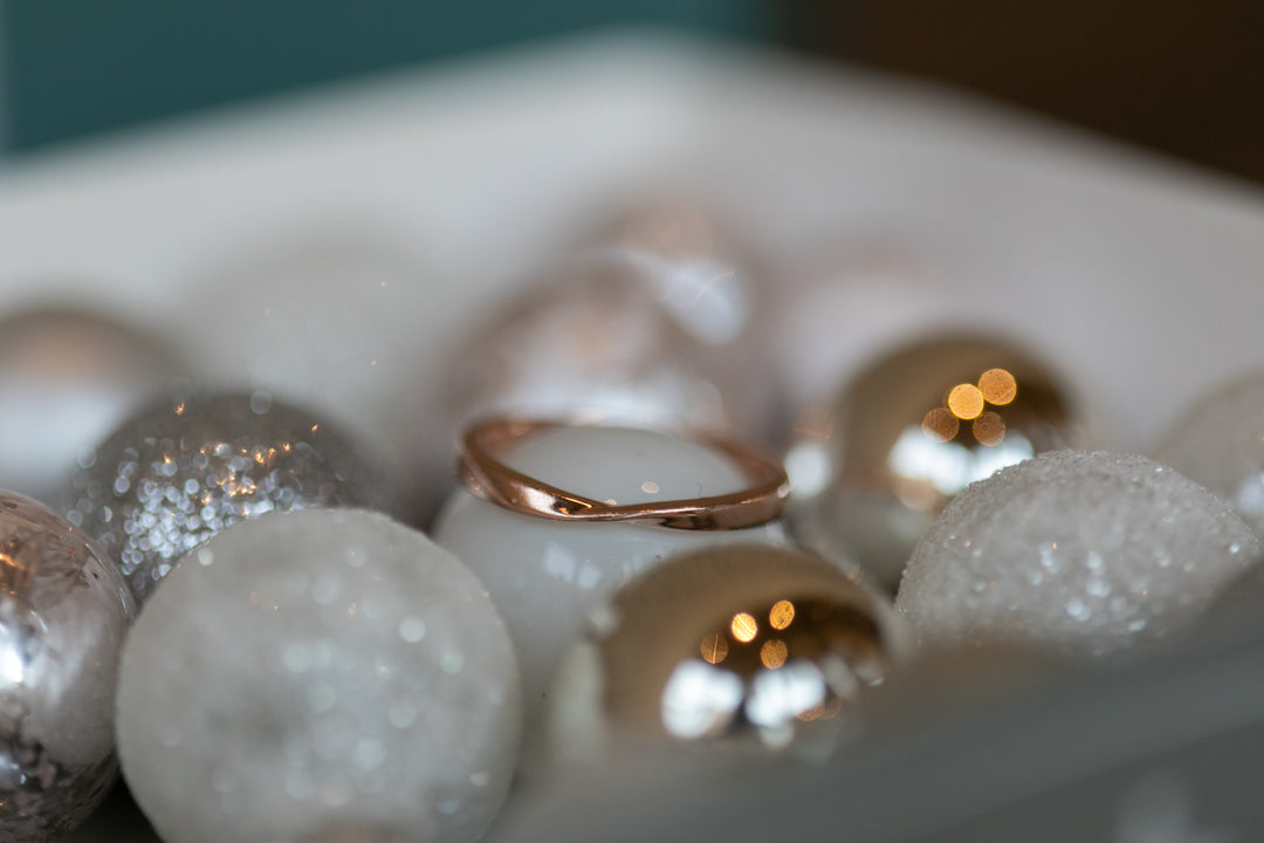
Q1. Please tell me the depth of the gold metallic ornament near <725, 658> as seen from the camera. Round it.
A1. 4 inches

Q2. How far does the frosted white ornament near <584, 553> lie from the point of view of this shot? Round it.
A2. 5 inches

